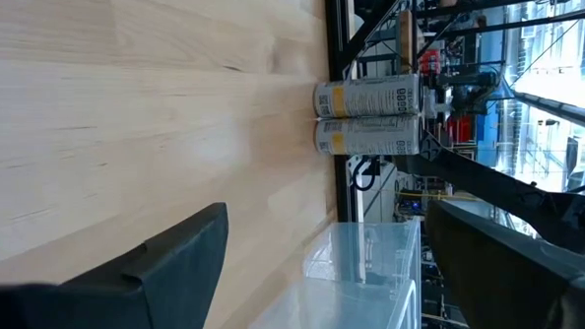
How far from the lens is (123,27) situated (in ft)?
0.68

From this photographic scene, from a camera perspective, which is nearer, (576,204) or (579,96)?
(576,204)

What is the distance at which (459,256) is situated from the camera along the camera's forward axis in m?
0.09

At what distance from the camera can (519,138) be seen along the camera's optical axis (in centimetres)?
418.3

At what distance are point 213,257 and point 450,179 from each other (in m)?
0.47

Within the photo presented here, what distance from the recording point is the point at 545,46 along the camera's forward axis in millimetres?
3760

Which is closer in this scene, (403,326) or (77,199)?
(77,199)

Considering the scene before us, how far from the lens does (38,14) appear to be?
164 millimetres

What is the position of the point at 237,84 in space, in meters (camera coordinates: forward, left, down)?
(0.322, 0.055, -0.080)

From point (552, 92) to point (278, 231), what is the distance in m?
4.71

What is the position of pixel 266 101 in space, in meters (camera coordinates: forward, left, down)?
(0.372, 0.030, -0.072)

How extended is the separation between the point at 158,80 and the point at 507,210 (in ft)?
1.51

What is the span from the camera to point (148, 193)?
22.8 cm

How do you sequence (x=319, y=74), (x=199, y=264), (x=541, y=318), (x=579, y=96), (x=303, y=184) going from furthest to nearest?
(x=579, y=96) > (x=319, y=74) > (x=303, y=184) > (x=199, y=264) > (x=541, y=318)

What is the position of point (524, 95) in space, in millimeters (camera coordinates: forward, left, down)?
(3991, -2895, -866)

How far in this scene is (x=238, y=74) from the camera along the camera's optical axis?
32.3 cm

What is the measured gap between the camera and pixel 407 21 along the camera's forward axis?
151.6 centimetres

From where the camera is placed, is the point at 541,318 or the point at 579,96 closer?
the point at 541,318

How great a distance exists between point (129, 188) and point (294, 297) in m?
0.26

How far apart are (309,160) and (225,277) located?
23.5 centimetres

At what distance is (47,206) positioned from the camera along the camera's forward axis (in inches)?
6.67

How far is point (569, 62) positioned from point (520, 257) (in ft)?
16.14

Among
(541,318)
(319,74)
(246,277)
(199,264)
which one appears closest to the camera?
(541,318)
